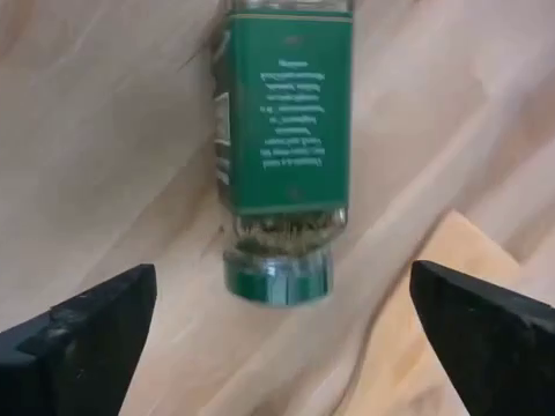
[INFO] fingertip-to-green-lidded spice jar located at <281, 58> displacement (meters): right: 0.00, up: 0.06, forward: 0.03
